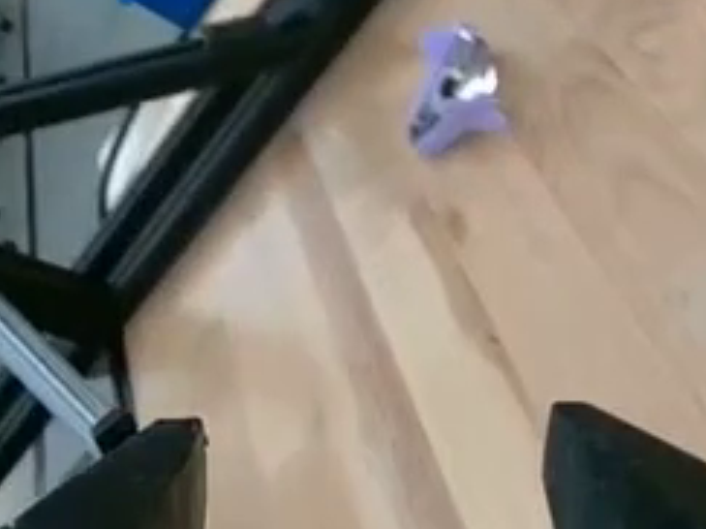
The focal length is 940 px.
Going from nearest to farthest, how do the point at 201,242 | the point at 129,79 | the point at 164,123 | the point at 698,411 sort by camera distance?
the point at 698,411
the point at 129,79
the point at 201,242
the point at 164,123

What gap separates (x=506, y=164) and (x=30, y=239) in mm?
3050

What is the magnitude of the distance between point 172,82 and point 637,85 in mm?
242

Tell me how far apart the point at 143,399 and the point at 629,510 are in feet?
1.592

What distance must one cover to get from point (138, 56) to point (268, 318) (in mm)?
152

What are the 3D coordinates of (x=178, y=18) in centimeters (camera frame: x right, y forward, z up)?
(-40.3, 212.9, 56.1)

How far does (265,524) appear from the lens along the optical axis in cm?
42.2

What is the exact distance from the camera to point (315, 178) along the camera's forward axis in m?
0.482

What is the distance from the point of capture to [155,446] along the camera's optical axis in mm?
90

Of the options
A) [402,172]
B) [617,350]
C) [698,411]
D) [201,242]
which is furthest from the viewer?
[201,242]

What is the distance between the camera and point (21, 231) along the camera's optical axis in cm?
329.9

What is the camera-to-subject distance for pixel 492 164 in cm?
38.8

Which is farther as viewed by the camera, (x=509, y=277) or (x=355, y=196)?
(x=355, y=196)

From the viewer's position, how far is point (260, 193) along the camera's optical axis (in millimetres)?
518

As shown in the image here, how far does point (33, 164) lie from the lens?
3421 millimetres

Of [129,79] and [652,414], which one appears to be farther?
[129,79]

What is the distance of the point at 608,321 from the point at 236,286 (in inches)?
9.34

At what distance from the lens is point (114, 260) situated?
0.595 m

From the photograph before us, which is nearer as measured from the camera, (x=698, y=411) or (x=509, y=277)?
(x=698, y=411)

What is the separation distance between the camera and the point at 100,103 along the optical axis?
18.83 inches

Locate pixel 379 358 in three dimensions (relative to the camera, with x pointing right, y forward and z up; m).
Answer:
(0.010, 0.401, -0.040)

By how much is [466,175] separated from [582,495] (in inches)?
12.15

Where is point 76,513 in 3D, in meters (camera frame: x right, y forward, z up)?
(-0.022, 0.074, -0.020)
